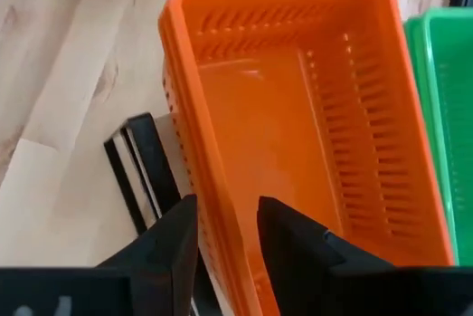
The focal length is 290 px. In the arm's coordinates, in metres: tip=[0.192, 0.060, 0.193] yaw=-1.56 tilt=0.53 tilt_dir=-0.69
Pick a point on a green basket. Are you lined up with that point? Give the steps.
Green basket: at (449, 33)
Going straight down, the gripper lands at: (231, 205)
Error right in the picture ≈ 0.149 m
Error up in the picture ≈ 0.093 m
Picture right, in the arm's axes = (cos(yaw), sin(yaw)) = (cos(-1.56), sin(-1.56)) = (0.011, -1.000)
Picture up, in the arm's axes = (-sin(yaw), cos(yaw)) = (1.000, 0.011)
Move = error right * picture right + error up * picture up = 0.149 * (0.011, -1.000) + 0.093 * (1.000, 0.011) = (0.095, -0.148) m
New position = tip + move = (0.192, 0.060) + (0.095, -0.148) = (0.287, -0.088) m
Distance to move = sqrt(0.095^2 + (-0.148)^2) = 0.176 m
Lined up (within 0.02 m)? 0.176 >= 0.02, so no
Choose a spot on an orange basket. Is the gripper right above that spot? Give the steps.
Orange basket: at (288, 83)
Going straight down, the gripper lands at: (231, 205)
Error right in the picture ≈ 0.069 m
Error up in the picture ≈ 0.067 m
Picture right, in the arm's axes = (cos(yaw), sin(yaw)) = (cos(-1.56), sin(-1.56)) = (0.011, -1.000)
Picture up, in the arm's axes = (-sin(yaw), cos(yaw)) = (1.000, 0.011)
Move = error right * picture right + error up * picture up = 0.069 * (0.011, -1.000) + 0.067 * (1.000, 0.011) = (0.068, -0.068) m
New position = tip + move = (0.192, 0.060) + (0.068, -0.068) = (0.260, -0.008) m
Distance to move = sqrt(0.068^2 + (-0.068)^2) = 0.096 m
Lined up (within 0.02 m)? 0.096 >= 0.02, so no
